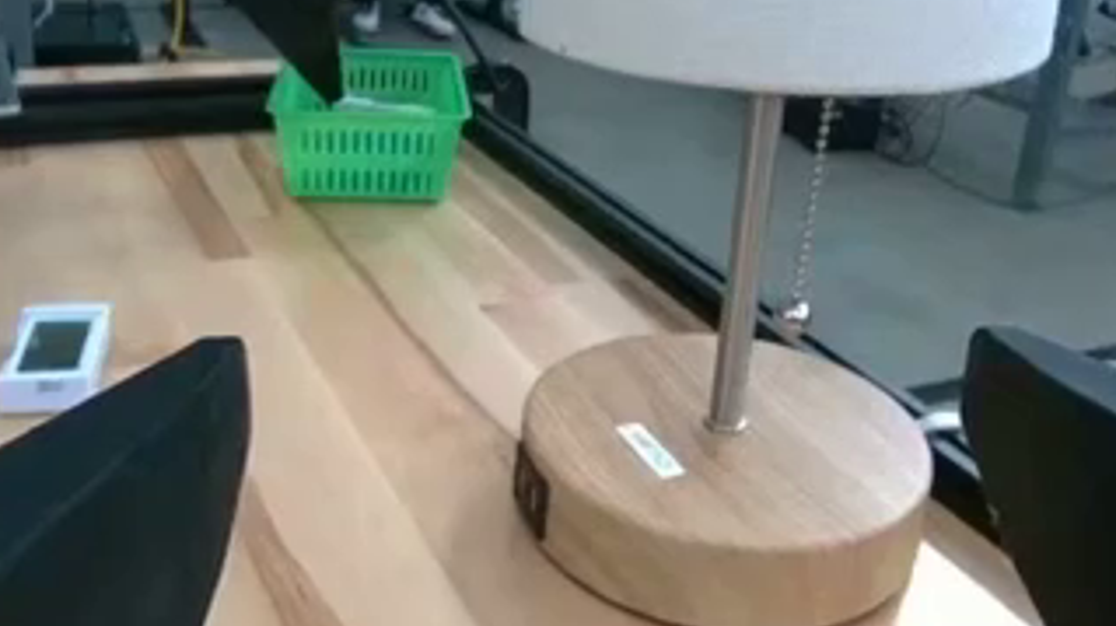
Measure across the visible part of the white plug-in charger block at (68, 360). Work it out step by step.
Real size ≈ 3.6 cm
Opposite edges: (8, 360), (103, 360)
Size in the image = 103 - 8 = 95 px
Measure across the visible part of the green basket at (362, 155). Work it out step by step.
Real size ≈ 10.4 cm
Opposite edges: (273, 121), (459, 127)
Size in the image = sqrt((459 - 273)^2 + (127 - 121)^2) = 186 px
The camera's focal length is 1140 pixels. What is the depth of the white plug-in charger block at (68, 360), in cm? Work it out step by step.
Distance from the camera = focal length * real size / size in the image = 1140 * 3.6 / 95 = 43.2 cm
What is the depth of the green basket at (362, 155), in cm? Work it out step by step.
Distance from the camera = focal length * real size / size in the image = 1140 * 10.4 / 186 = 63.7 cm
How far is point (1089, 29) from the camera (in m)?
3.824
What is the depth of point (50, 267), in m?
0.548
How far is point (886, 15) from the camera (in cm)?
27.0
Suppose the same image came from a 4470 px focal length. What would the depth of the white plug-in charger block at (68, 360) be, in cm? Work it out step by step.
Distance from the camera = focal length * real size / size in the image = 4470 * 3.6 / 95 = 169.4 cm
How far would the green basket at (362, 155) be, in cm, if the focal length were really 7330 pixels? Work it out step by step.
Distance from the camera = focal length * real size / size in the image = 7330 * 10.4 / 186 = 409.8 cm
